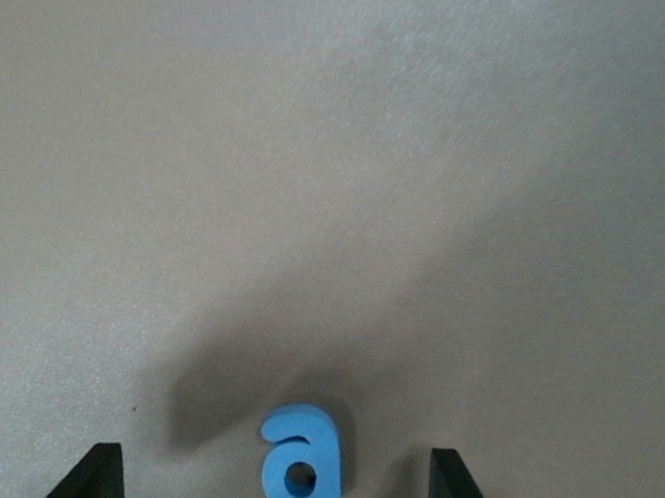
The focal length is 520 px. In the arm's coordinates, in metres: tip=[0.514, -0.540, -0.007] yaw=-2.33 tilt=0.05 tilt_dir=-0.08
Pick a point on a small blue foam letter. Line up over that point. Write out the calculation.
Small blue foam letter: pixel (300, 432)
Spot straight below the gripper: (276, 473)
Gap right in the image: about 0.007 m
Gap up in the image: about 0.015 m
Image right, in the arm's axes = (cos(yaw), sin(yaw)) = (cos(-2.33), sin(-2.33)) = (-0.688, -0.725)
Image up, in the arm's axes = (-sin(yaw), cos(yaw)) = (0.725, -0.688)
Move = gap right * image right + gap up * image up = 0.007 * (-0.688, -0.725) + 0.015 * (0.725, -0.688) = (0.006, -0.015) m
Target = tip + move = (0.514, -0.540) + (0.006, -0.015) = (0.520, -0.555) m
Distance to move = sqrt(0.006^2 + (-0.015)^2) = 0.016 m
Already lined up (within 0.02 m)? 0.016 < 0.02, so yes
